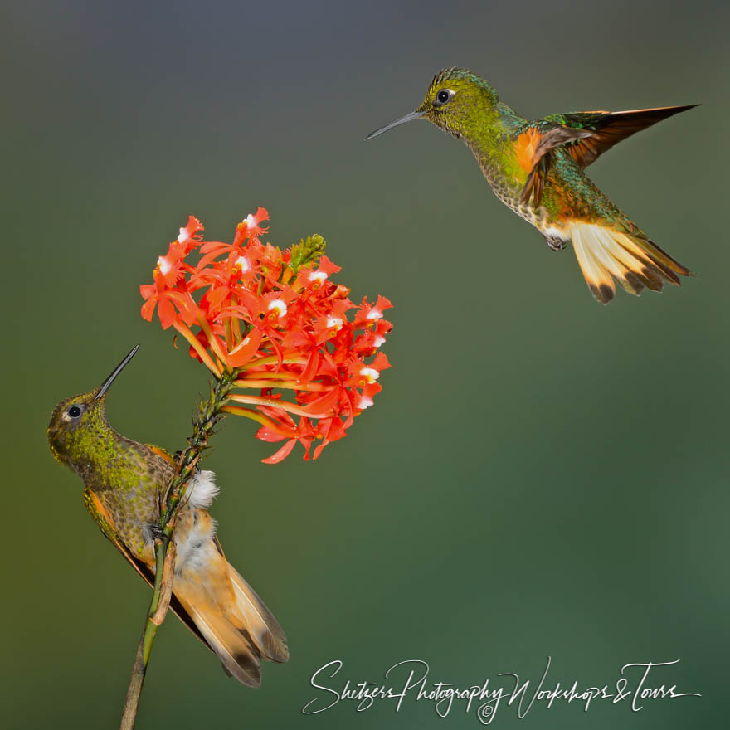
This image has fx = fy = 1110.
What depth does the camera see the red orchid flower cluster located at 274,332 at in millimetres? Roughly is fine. 275
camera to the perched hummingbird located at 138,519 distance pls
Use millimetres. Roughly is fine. 337
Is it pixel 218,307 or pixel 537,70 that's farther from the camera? pixel 537,70
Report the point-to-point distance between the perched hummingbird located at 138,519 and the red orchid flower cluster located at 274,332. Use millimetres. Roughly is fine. 94
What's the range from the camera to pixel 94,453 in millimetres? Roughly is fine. 334
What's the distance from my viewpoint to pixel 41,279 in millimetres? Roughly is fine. 478
